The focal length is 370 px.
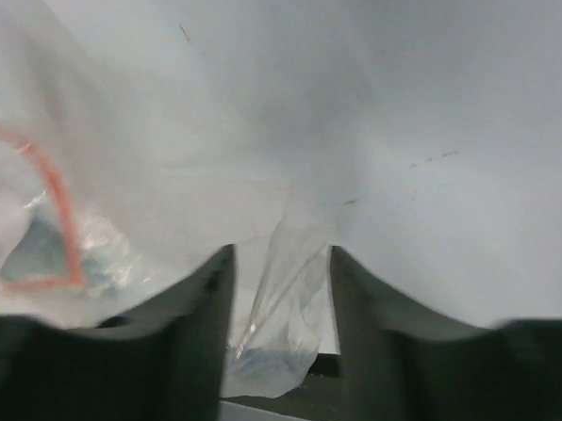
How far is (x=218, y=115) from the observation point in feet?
0.74

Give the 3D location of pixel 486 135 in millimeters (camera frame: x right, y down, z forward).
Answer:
(97, -36, 171)

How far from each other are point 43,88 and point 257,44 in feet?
0.63

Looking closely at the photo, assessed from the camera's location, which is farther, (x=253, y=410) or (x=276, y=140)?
(x=253, y=410)

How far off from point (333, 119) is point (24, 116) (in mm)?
279

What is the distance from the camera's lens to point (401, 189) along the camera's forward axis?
209 mm

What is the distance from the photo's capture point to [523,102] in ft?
0.51

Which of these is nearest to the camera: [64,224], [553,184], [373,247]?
[553,184]

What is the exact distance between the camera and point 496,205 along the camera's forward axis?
0.19 meters

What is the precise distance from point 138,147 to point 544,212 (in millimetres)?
266

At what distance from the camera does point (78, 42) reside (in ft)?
0.77

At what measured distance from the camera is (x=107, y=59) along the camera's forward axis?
0.766 ft

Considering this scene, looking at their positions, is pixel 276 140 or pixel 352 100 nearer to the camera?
pixel 352 100

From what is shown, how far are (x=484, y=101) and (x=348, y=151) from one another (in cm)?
7.1

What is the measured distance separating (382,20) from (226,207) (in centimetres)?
16.9

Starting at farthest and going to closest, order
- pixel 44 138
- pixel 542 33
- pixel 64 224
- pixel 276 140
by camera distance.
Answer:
pixel 64 224 → pixel 44 138 → pixel 276 140 → pixel 542 33

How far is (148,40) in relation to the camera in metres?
0.21

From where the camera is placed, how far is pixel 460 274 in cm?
23.1

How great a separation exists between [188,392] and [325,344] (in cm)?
28.9

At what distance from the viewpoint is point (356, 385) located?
0.315ft

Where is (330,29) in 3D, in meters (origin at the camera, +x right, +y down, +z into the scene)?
(0.023, -0.085, 0.169)

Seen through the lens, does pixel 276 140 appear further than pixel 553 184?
Yes

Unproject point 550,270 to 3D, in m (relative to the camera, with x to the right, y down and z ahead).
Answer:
(0.152, 0.034, 0.204)
